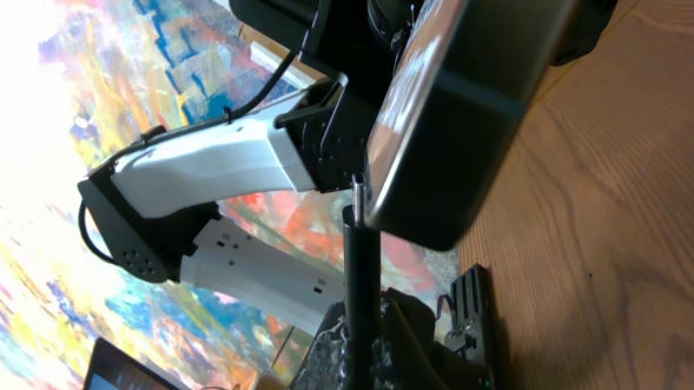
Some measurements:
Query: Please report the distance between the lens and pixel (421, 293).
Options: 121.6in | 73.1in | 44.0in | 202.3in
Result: 44.0in
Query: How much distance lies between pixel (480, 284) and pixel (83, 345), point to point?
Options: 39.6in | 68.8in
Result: 68.8in
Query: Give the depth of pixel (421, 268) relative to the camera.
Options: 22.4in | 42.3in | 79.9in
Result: 42.3in
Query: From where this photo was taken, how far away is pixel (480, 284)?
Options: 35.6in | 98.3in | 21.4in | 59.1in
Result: 21.4in
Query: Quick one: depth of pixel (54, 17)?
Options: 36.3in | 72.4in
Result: 36.3in
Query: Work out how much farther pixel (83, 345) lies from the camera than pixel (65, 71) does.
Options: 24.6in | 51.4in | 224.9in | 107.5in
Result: 24.6in
